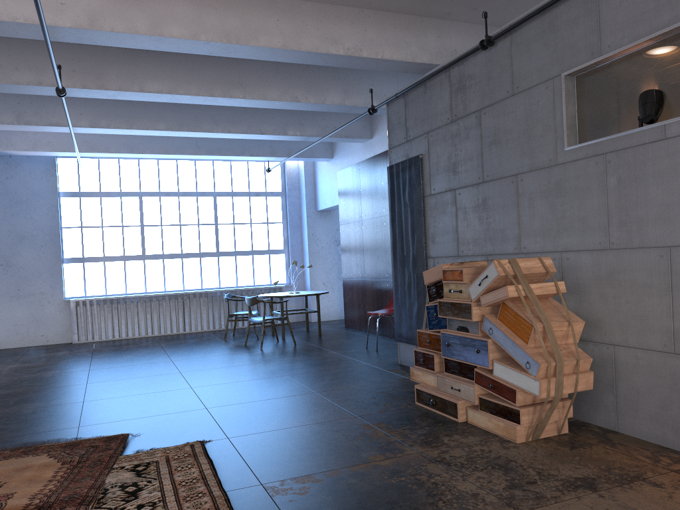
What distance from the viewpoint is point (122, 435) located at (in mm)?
4703

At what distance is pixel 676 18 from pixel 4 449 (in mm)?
5658

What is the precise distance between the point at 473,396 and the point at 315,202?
363 inches

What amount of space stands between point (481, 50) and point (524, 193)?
4.95ft

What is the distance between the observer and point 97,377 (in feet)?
24.9

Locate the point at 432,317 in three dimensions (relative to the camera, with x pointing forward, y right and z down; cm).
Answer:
(531, 61, 45)

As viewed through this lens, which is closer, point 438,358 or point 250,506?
point 250,506

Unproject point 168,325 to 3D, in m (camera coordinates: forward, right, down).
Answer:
(12.15, -4.06, 1.18)

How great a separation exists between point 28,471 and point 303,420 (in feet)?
6.70

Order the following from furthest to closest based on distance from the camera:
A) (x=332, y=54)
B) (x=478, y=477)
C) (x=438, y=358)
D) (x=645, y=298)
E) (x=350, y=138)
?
(x=350, y=138) → (x=332, y=54) → (x=438, y=358) → (x=645, y=298) → (x=478, y=477)

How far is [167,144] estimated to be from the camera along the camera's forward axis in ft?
35.7

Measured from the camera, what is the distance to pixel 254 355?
877 centimetres

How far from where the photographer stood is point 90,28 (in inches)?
201

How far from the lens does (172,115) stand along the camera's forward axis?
903cm

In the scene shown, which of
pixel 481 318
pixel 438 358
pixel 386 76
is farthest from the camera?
pixel 386 76

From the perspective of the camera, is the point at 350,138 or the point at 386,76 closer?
the point at 386,76

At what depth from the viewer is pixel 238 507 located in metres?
3.29

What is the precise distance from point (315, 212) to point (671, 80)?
32.6ft

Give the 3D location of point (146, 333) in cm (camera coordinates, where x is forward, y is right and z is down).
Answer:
(1201, -446, 133)

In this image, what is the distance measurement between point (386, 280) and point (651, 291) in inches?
249

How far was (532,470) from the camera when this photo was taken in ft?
11.9

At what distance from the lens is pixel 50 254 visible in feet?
37.7

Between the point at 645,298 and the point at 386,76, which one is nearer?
the point at 645,298
